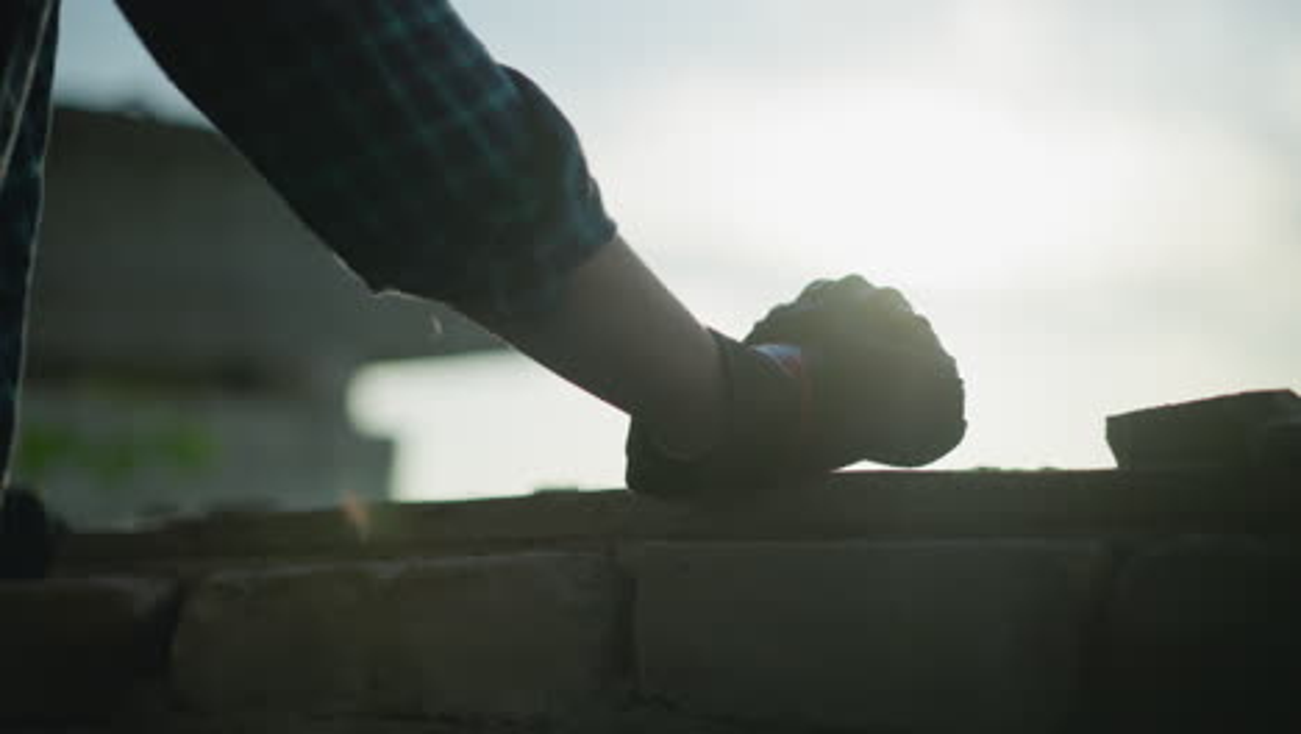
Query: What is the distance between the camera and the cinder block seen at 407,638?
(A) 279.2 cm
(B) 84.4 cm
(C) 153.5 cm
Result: (B)
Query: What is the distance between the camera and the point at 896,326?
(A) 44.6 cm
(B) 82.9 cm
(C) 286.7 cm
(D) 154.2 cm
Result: (B)
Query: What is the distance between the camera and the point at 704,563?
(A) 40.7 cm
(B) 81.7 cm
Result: (B)
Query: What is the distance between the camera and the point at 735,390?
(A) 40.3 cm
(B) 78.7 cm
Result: (B)
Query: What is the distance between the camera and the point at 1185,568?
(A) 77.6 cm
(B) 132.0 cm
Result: (A)
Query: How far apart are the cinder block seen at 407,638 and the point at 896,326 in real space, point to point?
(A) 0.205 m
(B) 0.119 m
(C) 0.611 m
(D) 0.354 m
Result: (D)
